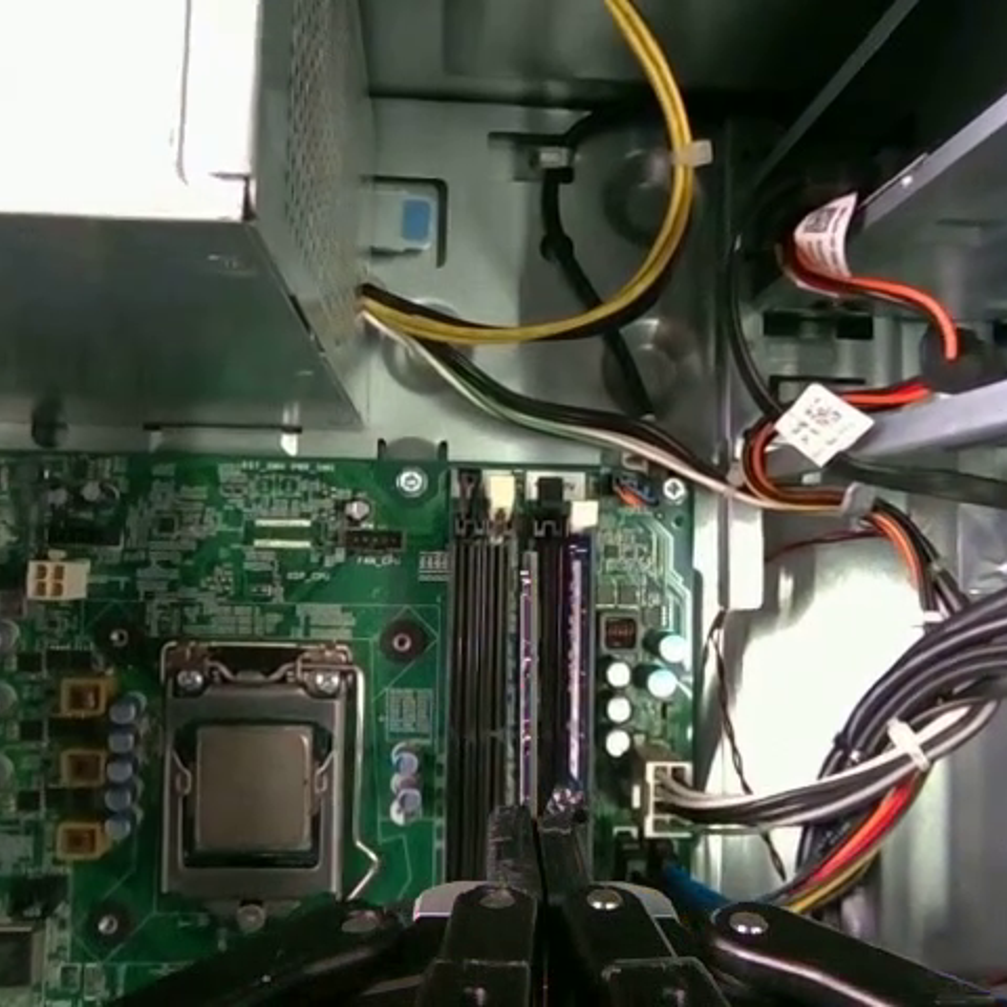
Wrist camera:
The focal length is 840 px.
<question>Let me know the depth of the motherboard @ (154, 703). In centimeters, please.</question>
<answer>21.9 centimeters</answer>
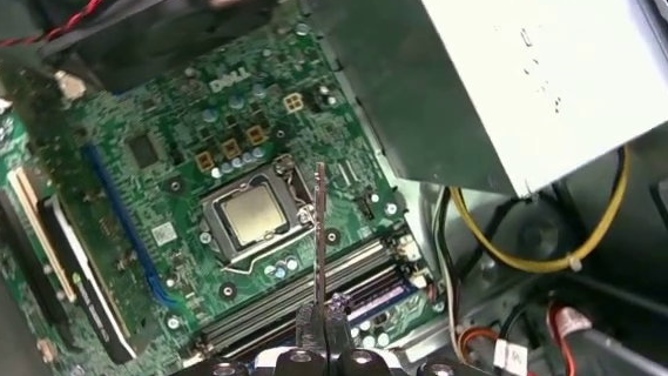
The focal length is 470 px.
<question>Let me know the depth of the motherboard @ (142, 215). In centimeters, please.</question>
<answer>29.6 centimeters</answer>
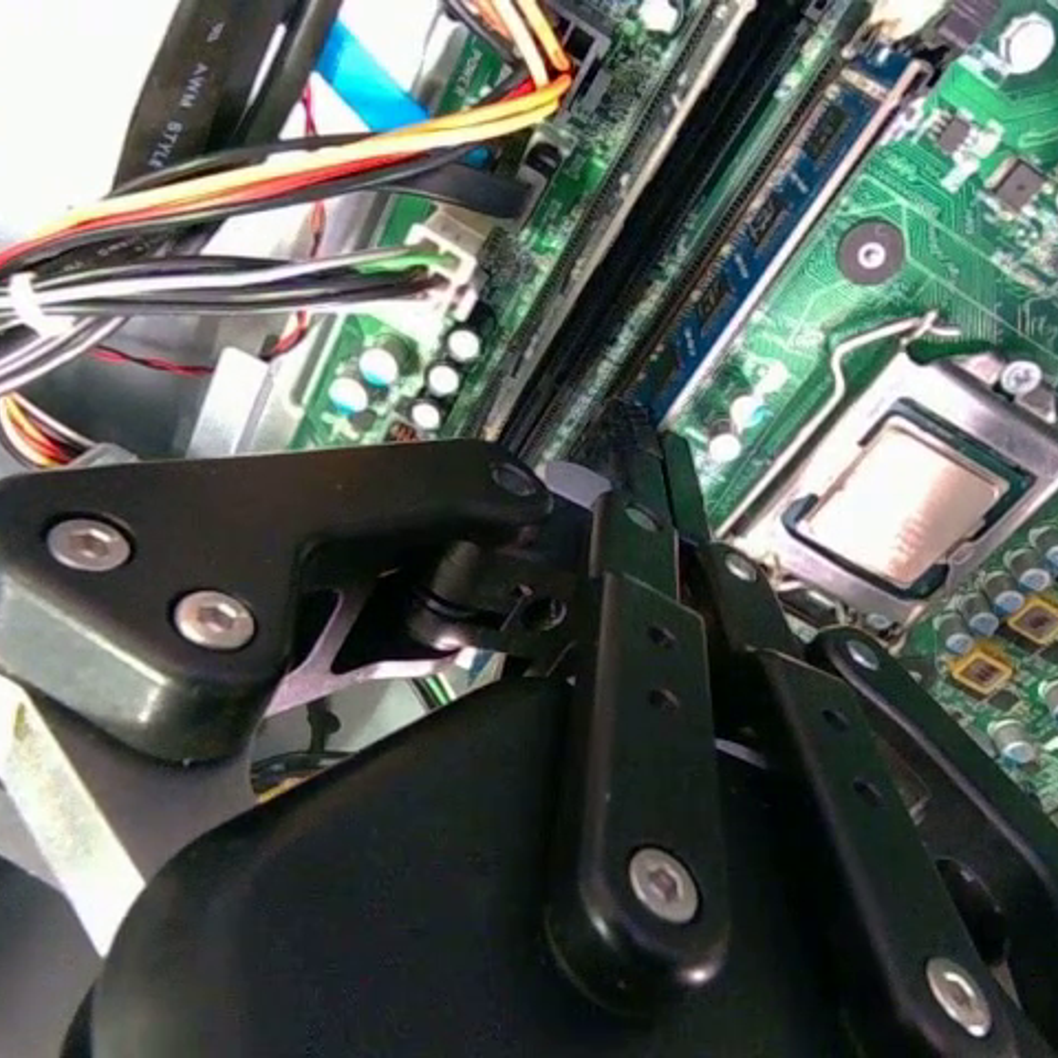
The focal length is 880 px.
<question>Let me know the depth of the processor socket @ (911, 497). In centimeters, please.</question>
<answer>17.9 centimeters</answer>
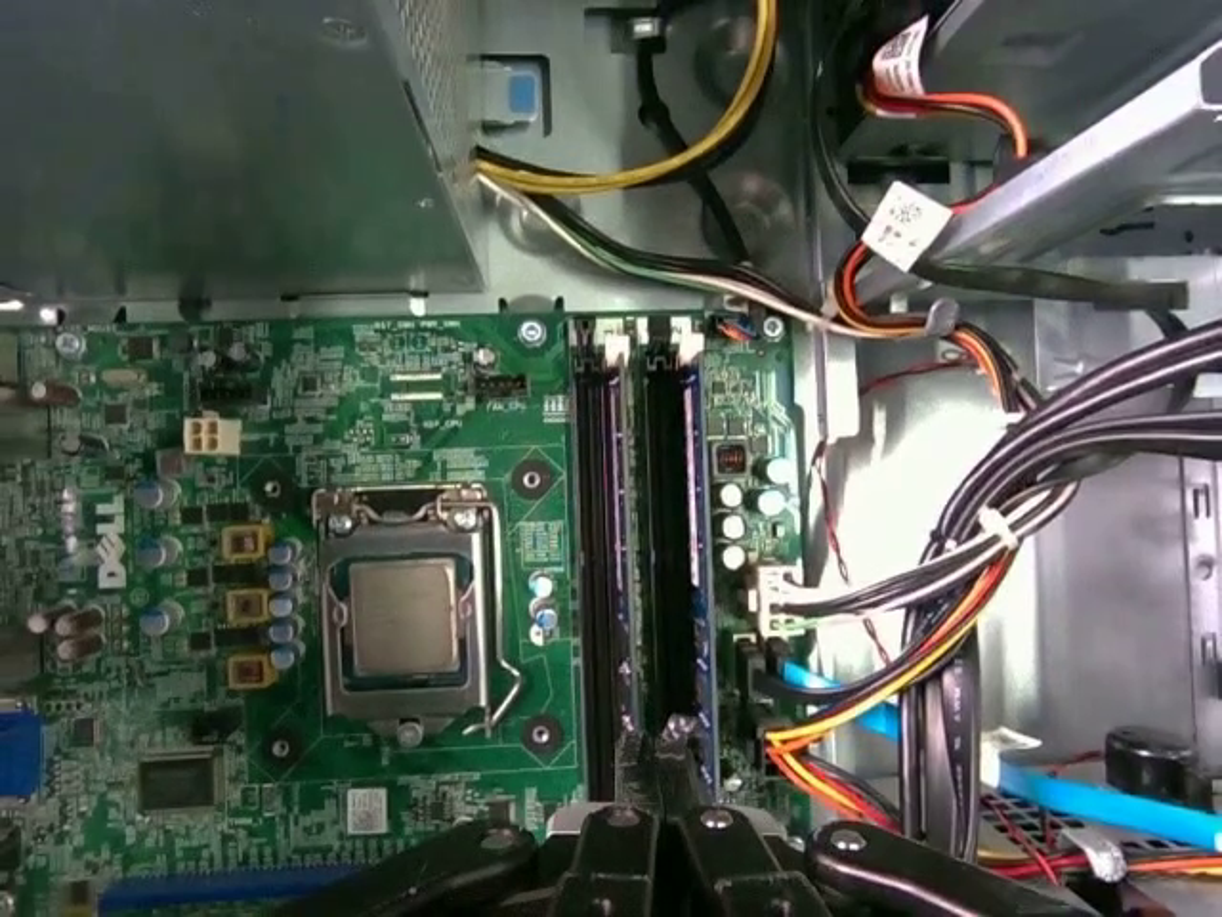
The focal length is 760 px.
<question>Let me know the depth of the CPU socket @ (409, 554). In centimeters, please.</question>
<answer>21.7 centimeters</answer>
